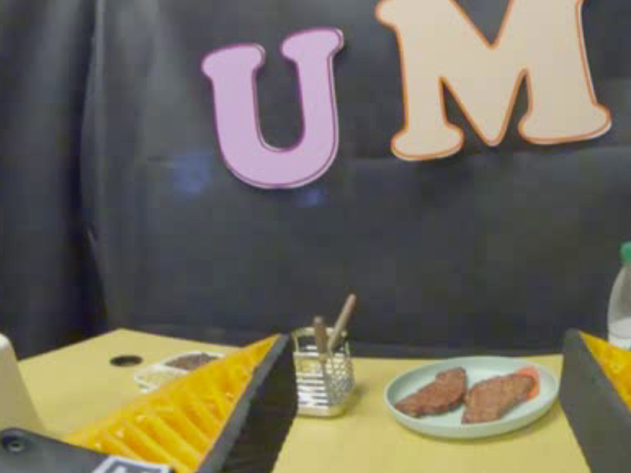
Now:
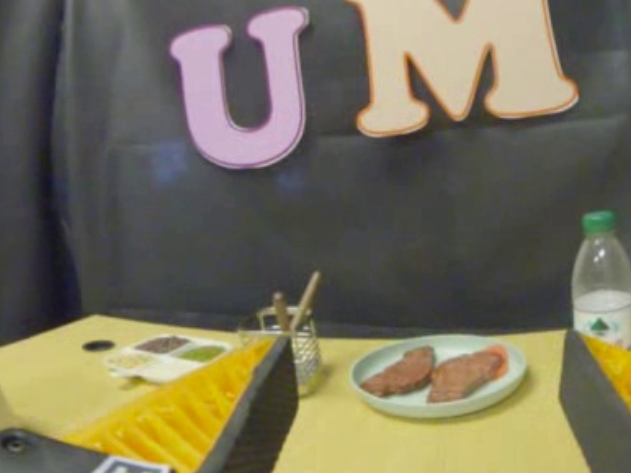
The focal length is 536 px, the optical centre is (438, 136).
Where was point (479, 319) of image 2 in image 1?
[511, 342]
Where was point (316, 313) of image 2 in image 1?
[351, 334]
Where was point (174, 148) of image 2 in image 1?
[204, 166]
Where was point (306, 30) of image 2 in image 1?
[341, 52]
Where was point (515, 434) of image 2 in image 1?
[548, 453]
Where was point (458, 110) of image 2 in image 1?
[492, 135]
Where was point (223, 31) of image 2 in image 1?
[256, 51]
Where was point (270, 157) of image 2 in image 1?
[303, 178]
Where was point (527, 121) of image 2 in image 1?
[560, 147]
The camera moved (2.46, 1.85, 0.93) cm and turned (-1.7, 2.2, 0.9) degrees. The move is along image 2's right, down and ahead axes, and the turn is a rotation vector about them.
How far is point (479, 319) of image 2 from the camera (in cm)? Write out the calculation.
In image 1: (511, 342)
Lens distortion: too large to triangulate
Estimated depth ≈ 88.0 cm
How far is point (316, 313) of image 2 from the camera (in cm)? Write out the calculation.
In image 1: (351, 334)
Lens distortion: too large to triangulate
Estimated depth ≈ 93.2 cm
